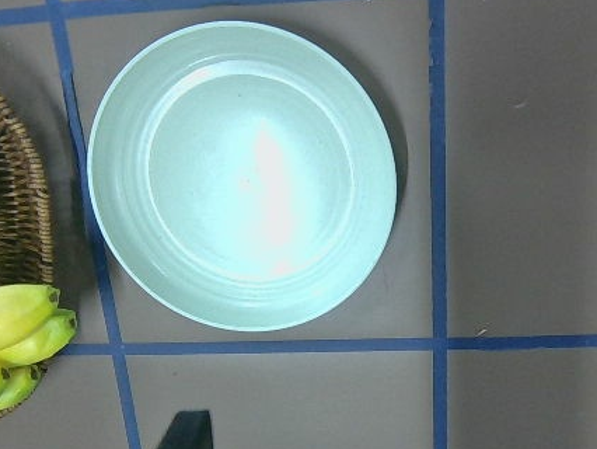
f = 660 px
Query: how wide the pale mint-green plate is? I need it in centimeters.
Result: About 19.5 cm.
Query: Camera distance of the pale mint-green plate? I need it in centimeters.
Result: About 42.9 cm.
